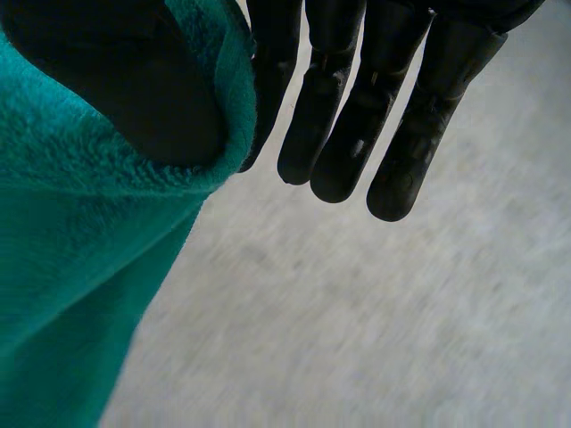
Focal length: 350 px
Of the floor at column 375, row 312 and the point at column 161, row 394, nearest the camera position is the point at column 161, row 394.
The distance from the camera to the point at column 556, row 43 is 922 mm.
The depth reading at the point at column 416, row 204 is 685 mm.
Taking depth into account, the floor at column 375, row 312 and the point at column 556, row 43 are 897 mm apart.
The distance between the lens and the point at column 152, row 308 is 529 mm.
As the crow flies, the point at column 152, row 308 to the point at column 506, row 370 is 618 mm.
